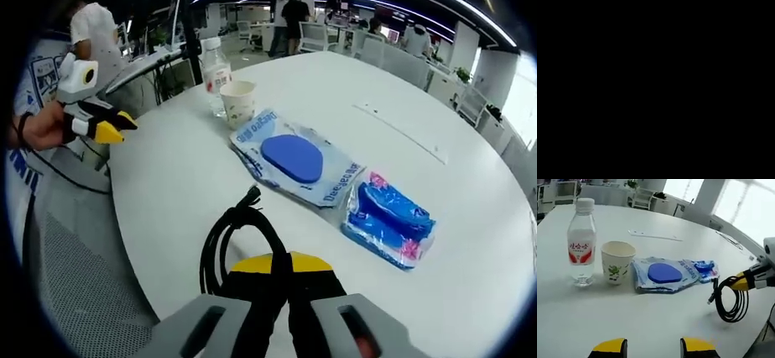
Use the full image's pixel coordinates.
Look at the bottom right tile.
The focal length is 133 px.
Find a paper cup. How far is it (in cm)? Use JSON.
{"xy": [617, 262], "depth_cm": 24.6}
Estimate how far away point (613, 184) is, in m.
3.297
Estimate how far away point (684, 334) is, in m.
0.248
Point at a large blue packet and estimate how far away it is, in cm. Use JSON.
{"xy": [666, 273], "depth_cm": 36.7}
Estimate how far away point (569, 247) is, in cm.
18.9
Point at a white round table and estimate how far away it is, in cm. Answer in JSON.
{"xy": [544, 320], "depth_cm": 16.7}
